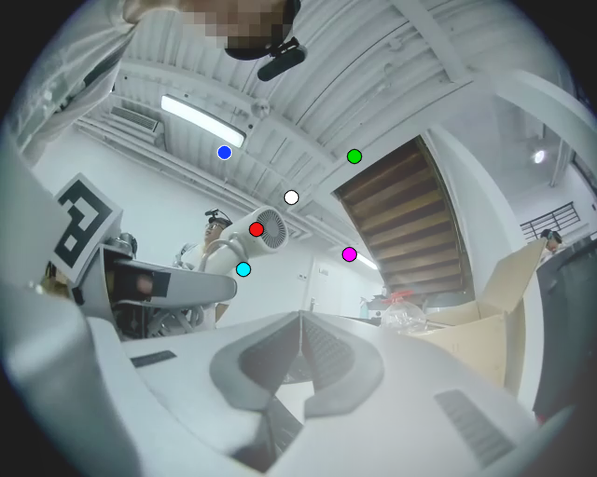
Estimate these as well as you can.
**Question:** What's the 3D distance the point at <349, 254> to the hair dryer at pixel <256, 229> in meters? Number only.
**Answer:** 4.18

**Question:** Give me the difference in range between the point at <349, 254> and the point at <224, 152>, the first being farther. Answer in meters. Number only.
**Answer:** 2.26

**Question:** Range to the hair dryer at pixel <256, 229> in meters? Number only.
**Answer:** 0.19

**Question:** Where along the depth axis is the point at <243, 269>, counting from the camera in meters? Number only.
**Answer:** 2.28

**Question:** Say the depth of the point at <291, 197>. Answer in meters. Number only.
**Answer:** 2.46

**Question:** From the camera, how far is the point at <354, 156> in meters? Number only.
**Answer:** 1.37

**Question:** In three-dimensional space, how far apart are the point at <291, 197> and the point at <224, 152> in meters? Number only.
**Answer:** 1.34

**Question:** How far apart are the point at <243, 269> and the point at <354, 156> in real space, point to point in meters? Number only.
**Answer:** 2.30

